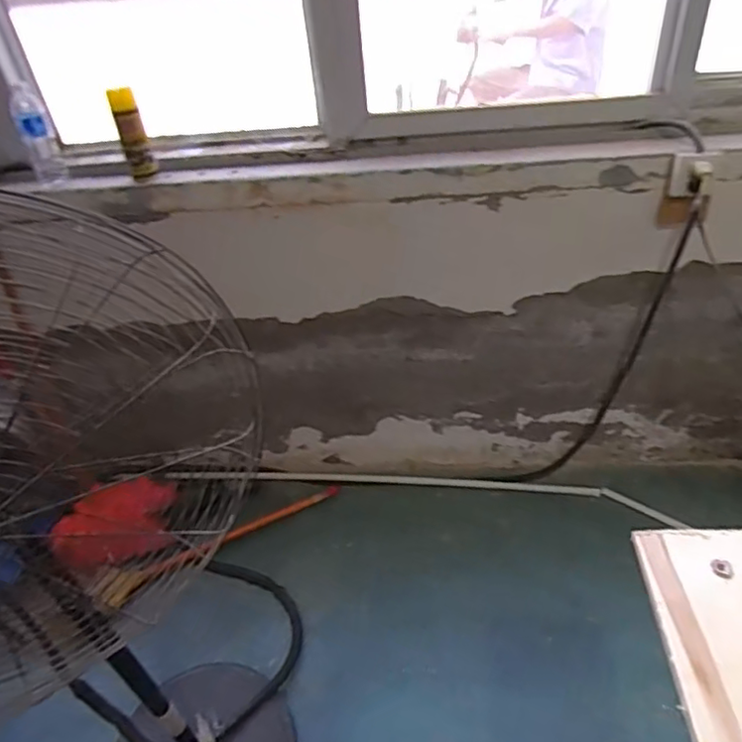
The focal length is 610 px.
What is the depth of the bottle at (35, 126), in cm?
137.8
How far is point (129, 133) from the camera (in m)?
1.306
